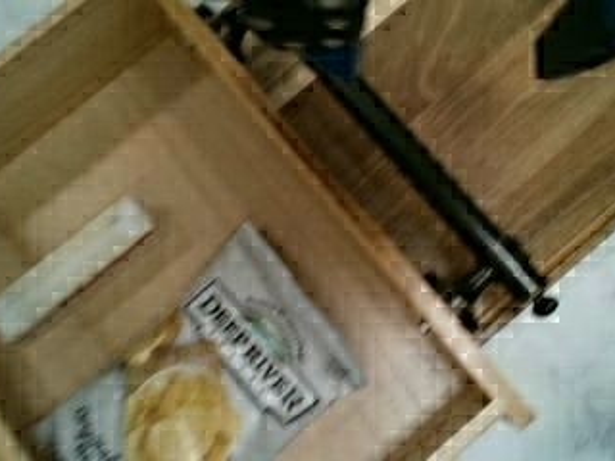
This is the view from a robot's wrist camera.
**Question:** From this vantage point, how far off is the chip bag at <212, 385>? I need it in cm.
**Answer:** It's about 36.3 cm away.

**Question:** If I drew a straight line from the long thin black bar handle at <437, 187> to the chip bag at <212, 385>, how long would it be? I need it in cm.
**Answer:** Looks like 18.0 cm.

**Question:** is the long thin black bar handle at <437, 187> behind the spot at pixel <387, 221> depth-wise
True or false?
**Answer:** false

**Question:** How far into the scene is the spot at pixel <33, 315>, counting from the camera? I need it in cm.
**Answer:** The spot at pixel <33, 315> sits about 38.6 cm away.

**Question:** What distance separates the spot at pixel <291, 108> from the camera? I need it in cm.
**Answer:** It's about 44.0 cm away.

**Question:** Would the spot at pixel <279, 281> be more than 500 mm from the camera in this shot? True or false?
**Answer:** false

